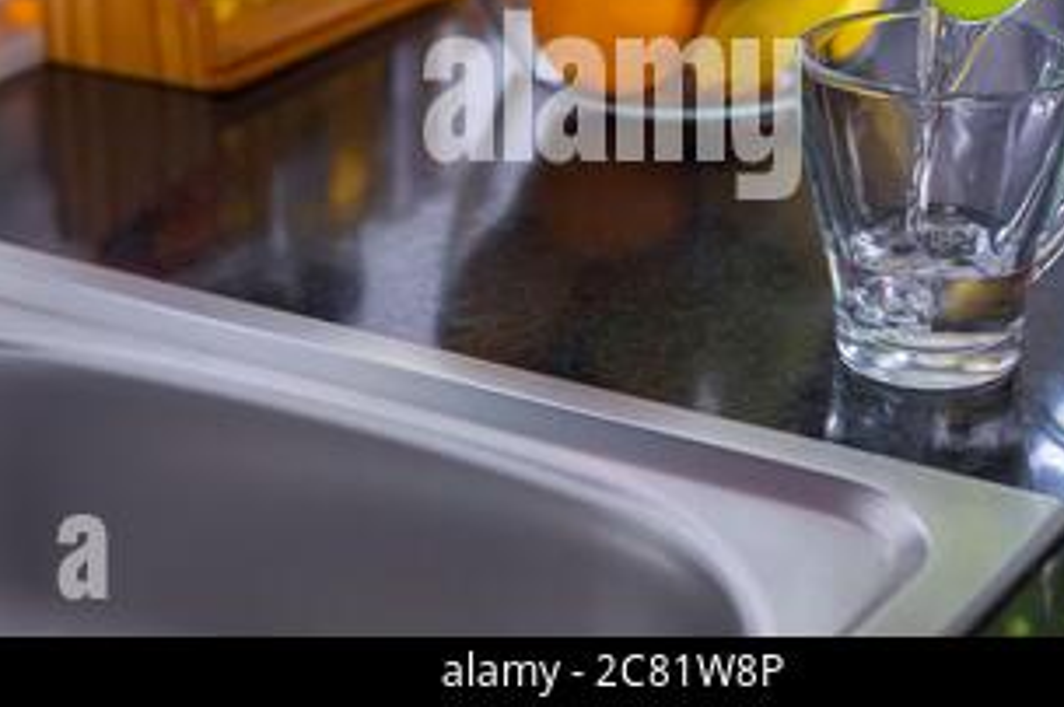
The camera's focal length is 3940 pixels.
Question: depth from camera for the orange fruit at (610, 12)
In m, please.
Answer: approx. 1.57m

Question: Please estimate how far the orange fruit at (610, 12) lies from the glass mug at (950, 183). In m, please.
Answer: approx. 0.26m

